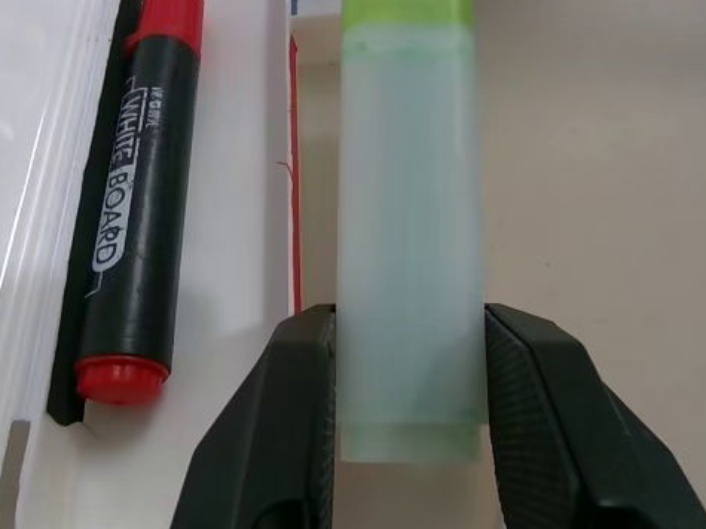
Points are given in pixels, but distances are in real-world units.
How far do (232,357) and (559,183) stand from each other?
87 mm

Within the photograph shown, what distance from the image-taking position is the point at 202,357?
12.1 centimetres

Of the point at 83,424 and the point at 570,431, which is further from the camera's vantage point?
the point at 83,424

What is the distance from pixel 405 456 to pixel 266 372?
27 millimetres

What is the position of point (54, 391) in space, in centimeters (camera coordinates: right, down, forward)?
(-5.5, 2.3, 10.7)

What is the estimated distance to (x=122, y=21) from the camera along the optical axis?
0.16m

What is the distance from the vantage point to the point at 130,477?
11.1 centimetres

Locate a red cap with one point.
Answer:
[171,12]

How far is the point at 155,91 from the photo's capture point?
139 mm

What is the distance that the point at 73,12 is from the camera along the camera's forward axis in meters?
0.15

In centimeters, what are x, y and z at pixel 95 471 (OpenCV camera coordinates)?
(-4.9, 4.0, 11.1)

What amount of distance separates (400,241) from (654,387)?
2.34 inches

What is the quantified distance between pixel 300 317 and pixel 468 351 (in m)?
0.03

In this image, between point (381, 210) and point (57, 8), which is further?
point (57, 8)

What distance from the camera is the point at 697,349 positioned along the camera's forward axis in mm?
120

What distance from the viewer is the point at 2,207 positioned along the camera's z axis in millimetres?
114

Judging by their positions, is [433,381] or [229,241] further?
[229,241]

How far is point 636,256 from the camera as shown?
5.19 inches
